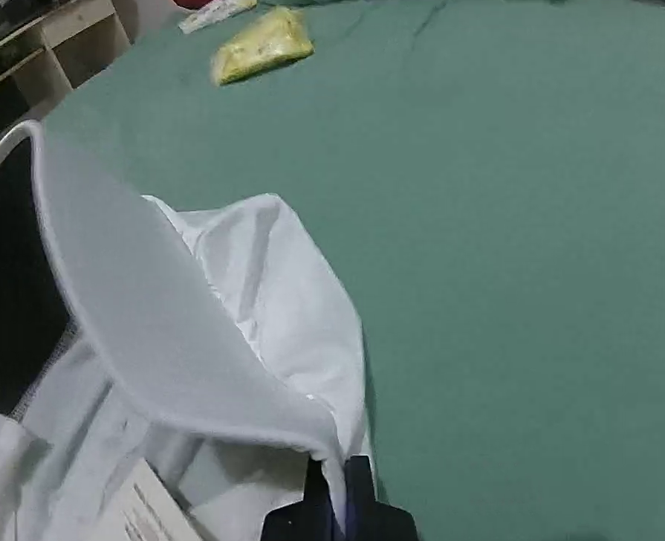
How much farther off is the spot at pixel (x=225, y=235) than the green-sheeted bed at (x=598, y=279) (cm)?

4.2 cm.

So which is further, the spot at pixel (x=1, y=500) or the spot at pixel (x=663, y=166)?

The spot at pixel (x=663, y=166).

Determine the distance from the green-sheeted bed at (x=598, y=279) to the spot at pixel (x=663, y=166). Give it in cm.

11.4 cm.

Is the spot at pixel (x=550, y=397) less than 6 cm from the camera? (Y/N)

N.

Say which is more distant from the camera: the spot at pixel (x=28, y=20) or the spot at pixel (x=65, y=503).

The spot at pixel (x=28, y=20).

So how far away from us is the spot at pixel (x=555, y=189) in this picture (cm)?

21.4 cm.

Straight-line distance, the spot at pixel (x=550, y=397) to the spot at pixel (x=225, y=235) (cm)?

15.3 cm.

